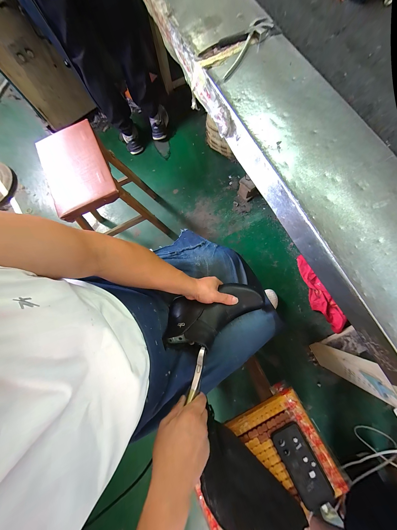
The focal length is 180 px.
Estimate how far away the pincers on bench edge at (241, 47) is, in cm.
47.4
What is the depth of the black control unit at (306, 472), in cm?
45.4
